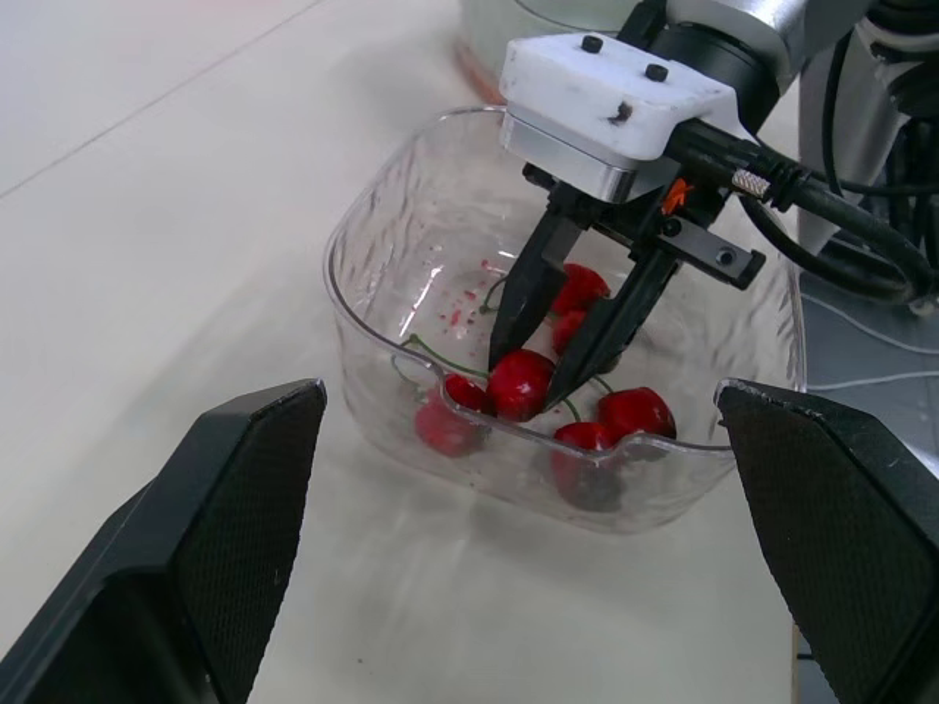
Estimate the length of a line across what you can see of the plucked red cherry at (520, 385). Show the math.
Actual size ≈ 2.2 cm
Opposite edges: (491, 378), (546, 392)
Size in pixels = √((546 - 491)² + (392 - 378)²) = 57 px
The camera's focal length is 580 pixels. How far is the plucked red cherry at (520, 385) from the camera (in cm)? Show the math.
Depth = focal length · actual size / size in pixels = 580 · 2.2 / 57 = 22.4 cm
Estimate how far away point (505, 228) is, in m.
0.302
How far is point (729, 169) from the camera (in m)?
0.128
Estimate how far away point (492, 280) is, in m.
0.281
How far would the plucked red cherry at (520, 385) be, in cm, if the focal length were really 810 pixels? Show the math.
Depth = focal length · actual size / size in pixels = 810 · 2.2 / 57 = 31.3 cm
